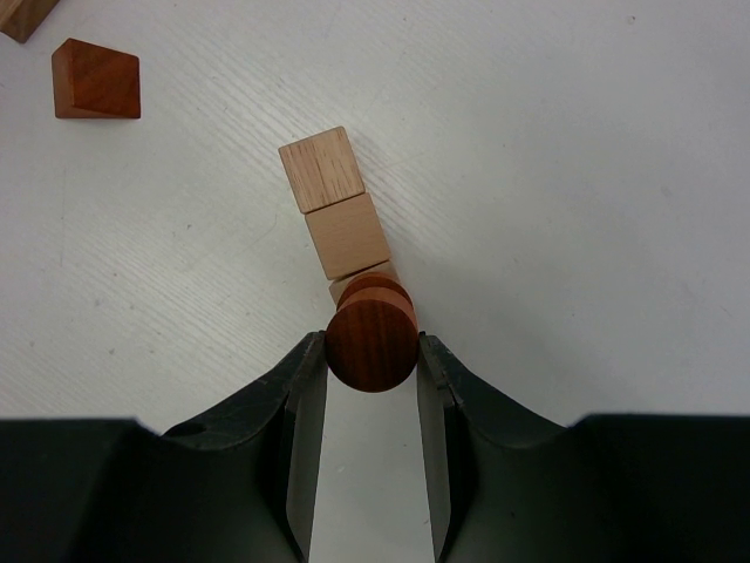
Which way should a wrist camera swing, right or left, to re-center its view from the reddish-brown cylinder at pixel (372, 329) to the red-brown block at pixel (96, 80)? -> Left.
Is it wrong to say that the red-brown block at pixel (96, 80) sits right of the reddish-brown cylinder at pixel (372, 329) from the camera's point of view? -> Yes.
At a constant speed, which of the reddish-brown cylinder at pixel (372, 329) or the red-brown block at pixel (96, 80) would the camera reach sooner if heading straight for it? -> The reddish-brown cylinder.
